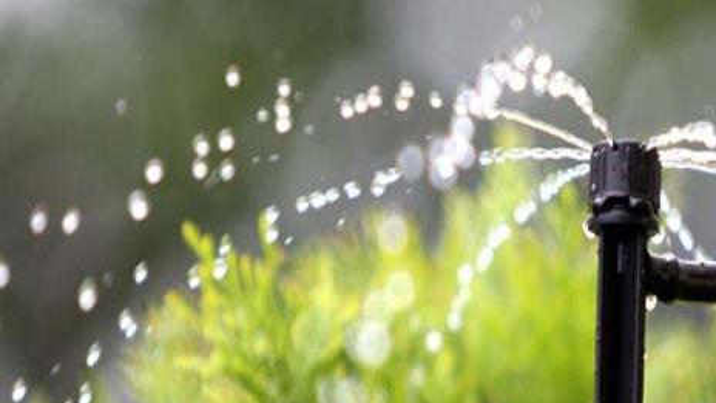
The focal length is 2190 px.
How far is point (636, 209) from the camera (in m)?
0.354
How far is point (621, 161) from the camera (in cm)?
35.4
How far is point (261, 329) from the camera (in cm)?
46.1
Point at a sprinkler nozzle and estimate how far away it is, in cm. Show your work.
Position in the image: (624, 184)
Edge pixels: (622, 141), (627, 221)
Span in pixels = √((627 − 622)² + (221 − 141)²) = 80 px
True span ≈ 1.3 cm
Depth = focal length × true span / span in pixels = 2190 × 1.3 / 80 = 35.6 cm
